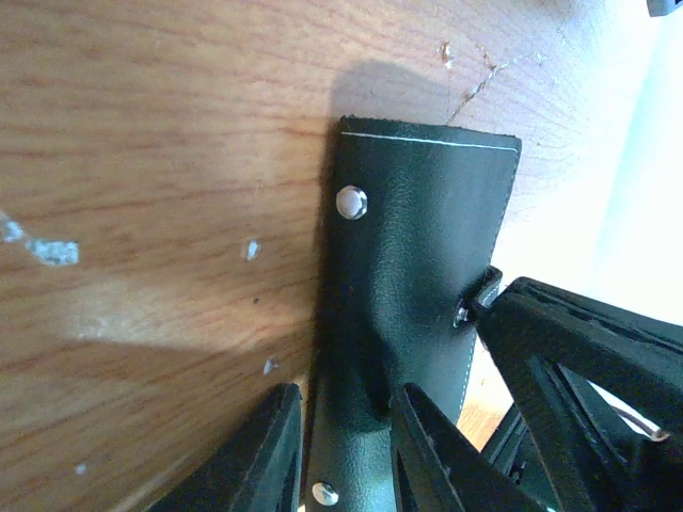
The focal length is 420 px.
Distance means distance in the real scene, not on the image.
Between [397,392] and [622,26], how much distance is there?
36.1cm

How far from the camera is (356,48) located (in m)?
0.085

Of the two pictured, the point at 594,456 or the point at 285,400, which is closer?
the point at 285,400

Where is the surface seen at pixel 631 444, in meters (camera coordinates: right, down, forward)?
(0.081, 0.052, 0.114)

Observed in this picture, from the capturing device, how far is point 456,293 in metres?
0.114

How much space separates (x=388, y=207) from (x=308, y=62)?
0.100ft

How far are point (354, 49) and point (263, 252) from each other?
0.148ft

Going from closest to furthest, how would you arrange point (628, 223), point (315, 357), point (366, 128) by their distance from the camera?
1. point (366, 128)
2. point (315, 357)
3. point (628, 223)

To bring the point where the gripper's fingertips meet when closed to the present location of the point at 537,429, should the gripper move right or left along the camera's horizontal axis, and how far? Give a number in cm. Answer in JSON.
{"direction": "right", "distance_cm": 5.0}

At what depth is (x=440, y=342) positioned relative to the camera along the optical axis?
0.375 ft

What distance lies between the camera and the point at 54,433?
57 millimetres

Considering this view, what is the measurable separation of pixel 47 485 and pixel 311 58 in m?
0.079

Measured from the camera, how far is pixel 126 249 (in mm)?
58

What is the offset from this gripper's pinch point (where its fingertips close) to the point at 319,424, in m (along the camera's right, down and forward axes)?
(-0.006, 0.005, 0.004)

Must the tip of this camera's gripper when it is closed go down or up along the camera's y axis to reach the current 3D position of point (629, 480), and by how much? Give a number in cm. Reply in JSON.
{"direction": "down", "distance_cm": 2.3}

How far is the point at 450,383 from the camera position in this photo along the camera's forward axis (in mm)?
130

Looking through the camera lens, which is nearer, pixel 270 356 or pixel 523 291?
pixel 270 356

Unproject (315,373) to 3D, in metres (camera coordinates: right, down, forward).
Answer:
(-0.006, 0.029, 0.103)

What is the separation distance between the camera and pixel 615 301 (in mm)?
617

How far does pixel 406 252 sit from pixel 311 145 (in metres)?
0.029

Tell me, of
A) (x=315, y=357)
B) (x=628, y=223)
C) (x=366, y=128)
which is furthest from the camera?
(x=628, y=223)

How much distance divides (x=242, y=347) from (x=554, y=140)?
22.5 cm

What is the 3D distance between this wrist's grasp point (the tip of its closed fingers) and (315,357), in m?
0.014

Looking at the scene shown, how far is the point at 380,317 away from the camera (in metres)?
0.088

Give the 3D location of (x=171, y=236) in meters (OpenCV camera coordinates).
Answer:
(-0.025, -0.003, 0.063)

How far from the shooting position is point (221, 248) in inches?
2.79

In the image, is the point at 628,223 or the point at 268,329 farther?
the point at 628,223
